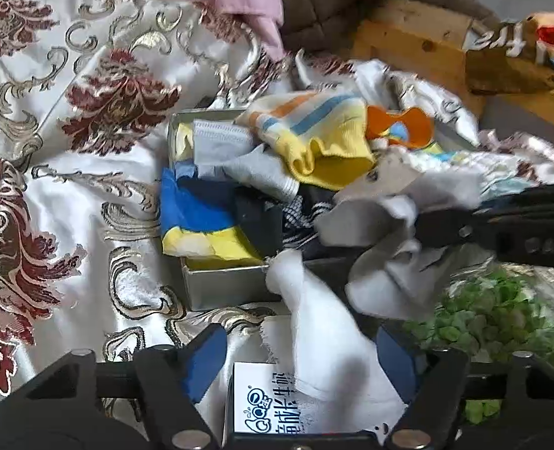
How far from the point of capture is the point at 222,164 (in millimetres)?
290

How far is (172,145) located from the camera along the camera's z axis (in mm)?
337

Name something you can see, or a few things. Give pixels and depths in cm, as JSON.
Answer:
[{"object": "cloth", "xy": [377, 261], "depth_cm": 19.6}, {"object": "yellow striped sock", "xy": [312, 131], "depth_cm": 30.8}, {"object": "printed packet", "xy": [258, 403], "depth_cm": 14.9}, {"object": "grey metal box", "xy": [223, 284], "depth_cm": 21.3}]

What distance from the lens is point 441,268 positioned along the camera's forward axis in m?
0.18

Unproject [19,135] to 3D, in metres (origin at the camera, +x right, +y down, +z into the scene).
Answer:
(-0.245, -0.087, 0.288)

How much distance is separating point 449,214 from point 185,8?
1.677ft

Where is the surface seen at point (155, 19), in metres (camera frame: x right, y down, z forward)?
(-0.173, -0.287, 0.447)

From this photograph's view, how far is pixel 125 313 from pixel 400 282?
6.09 inches

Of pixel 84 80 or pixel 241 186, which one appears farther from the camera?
pixel 84 80

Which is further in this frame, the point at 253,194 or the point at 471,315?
the point at 253,194

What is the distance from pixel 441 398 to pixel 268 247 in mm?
200

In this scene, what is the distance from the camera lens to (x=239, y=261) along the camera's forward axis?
0.22 m

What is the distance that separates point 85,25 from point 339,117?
38.8cm

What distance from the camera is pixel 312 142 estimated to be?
29.6cm

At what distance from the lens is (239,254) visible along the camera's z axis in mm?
254

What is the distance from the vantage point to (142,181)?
1.038ft

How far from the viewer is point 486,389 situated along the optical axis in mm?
77

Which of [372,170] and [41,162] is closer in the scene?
[372,170]
